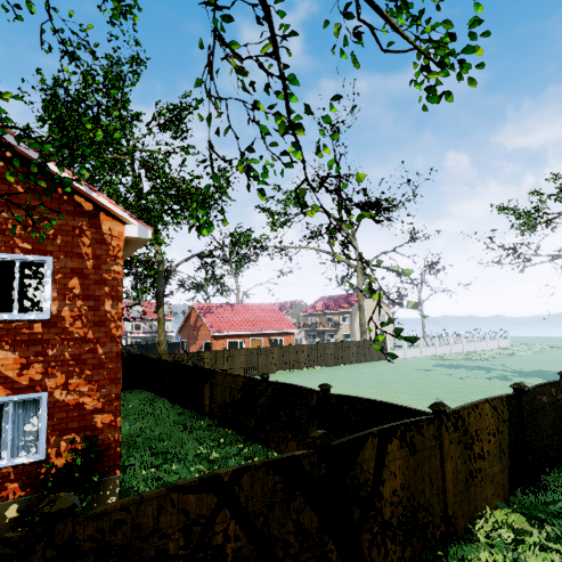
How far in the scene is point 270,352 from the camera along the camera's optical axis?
3227 centimetres

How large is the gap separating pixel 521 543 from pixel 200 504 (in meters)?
6.33

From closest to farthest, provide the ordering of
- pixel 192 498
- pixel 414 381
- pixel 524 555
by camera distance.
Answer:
pixel 192 498, pixel 524 555, pixel 414 381

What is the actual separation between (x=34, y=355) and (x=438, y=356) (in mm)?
44125

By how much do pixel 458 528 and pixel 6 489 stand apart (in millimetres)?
9094

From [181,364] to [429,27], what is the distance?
59.4 ft

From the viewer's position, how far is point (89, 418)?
8.42m

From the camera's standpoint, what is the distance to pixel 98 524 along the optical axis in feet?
12.1

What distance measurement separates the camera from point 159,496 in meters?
4.02

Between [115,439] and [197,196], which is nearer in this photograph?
[197,196]

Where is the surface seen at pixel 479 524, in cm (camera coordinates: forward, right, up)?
(700, 390, -480)

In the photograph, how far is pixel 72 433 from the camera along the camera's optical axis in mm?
8201

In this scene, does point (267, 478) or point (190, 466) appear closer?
point (267, 478)

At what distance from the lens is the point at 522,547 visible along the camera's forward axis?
6.34 metres

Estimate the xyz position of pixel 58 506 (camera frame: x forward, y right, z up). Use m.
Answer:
(3.45, -2.10, -2.15)

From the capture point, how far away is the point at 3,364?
7692 millimetres

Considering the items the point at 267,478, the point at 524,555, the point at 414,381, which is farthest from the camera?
the point at 414,381

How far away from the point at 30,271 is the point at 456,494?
1016 cm

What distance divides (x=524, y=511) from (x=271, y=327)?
109 ft

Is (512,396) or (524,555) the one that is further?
(512,396)

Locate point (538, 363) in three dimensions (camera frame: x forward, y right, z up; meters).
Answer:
(35.47, 25.46, -8.18)

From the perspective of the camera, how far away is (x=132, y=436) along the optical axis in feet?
43.9

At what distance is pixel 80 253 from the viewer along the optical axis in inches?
344
